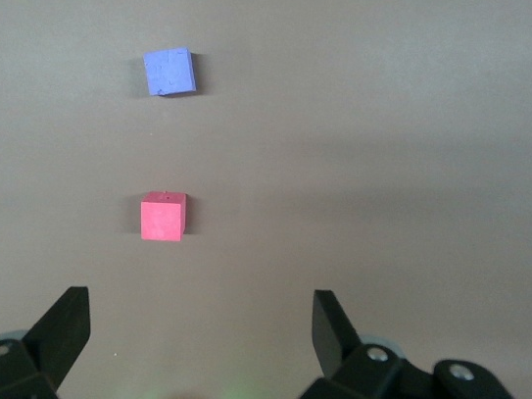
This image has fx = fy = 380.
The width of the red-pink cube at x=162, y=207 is 6 centimetres.
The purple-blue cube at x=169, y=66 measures 6 centimetres across.
